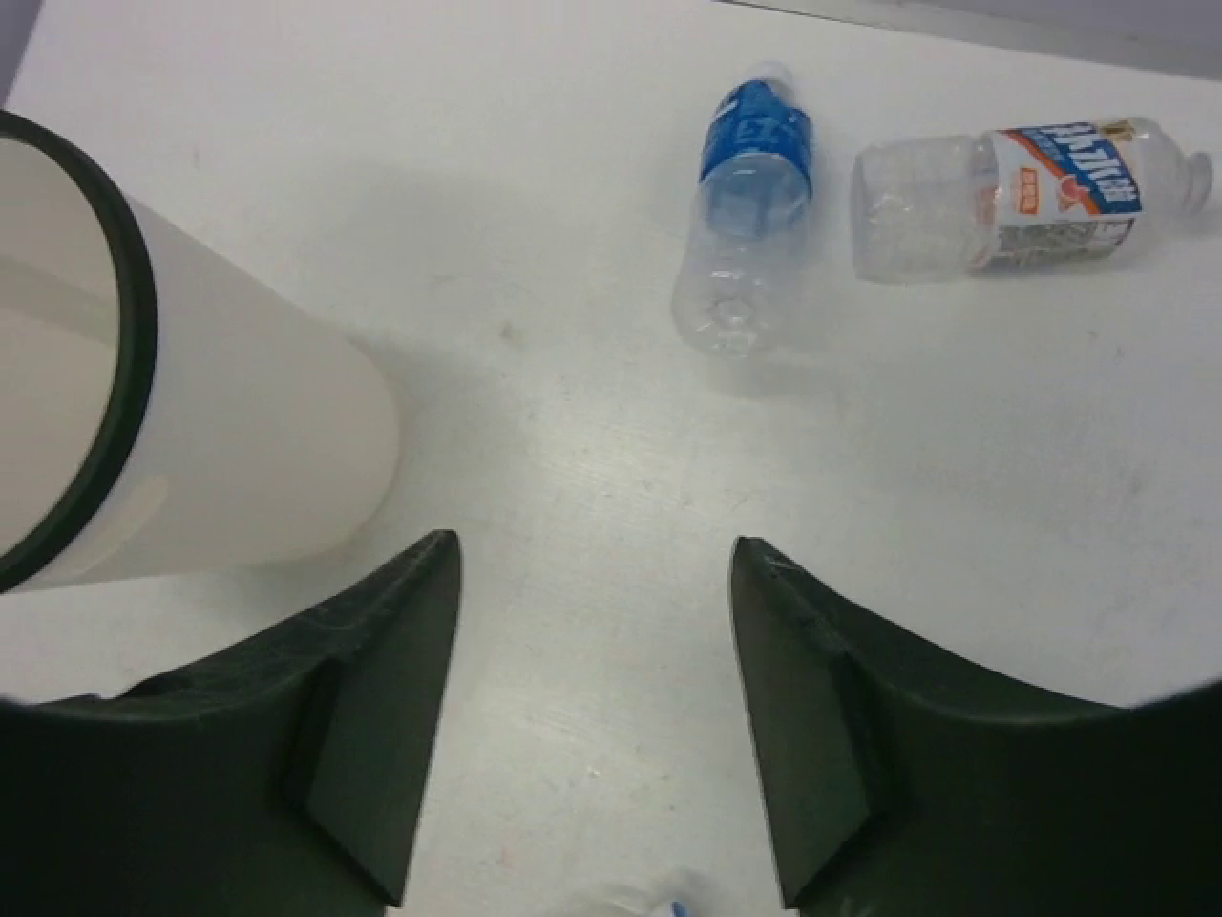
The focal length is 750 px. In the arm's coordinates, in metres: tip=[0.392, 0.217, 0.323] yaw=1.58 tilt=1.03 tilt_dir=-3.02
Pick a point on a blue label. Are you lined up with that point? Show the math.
Blue label: pixel (753, 123)
Going straight down, the gripper lands at: (700, 565)
Gap right in the image ≈ 0.039 m
Gap up in the image ≈ 0.254 m
Image right, in the arm's axes = (cos(yaw), sin(yaw)) = (cos(1.58), sin(1.58)) = (-0.009, 1.000)
Image up, in the arm's axes = (-sin(yaw), cos(yaw)) = (-1.000, -0.009)
Move = gap right × image right + gap up × image up = 0.039 × (-0.009, 1.000) + 0.254 × (-1.000, -0.009) = (-0.254, 0.037) m
Target = tip + move = (0.392, 0.217) + (-0.254, 0.037) = (0.138, 0.254) m
Distance to move = √((-0.254)² + 0.037²) = 0.257 m
Lined up (within 0.02 m)? 0.257 ≥ 0.02, so no
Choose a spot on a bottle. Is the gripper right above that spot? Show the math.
Bottle: pixel (1016, 199)
Going straight down, the gripper lands at: (700, 565)
Gap right in the image ≈ 0.174 m
Gap up in the image ≈ 0.188 m
Image right, in the arm's axes = (cos(yaw), sin(yaw)) = (cos(1.58), sin(1.58)) = (-0.009, 1.000)
Image up, in the arm's axes = (-sin(yaw), cos(yaw)) = (-1.000, -0.009)
Move = gap right × image right + gap up × image up = 0.174 × (-0.009, 1.000) + 0.188 × (-1.000, -0.009) = (-0.190, 0.172) m
Target = tip + move = (0.392, 0.217) + (-0.190, 0.172) = (0.202, 0.389) m
Distance to move = √((-0.190)² + 0.172²) = 0.256 m
Lined up (within 0.02 m)? 0.256 ≥ 0.02, so no
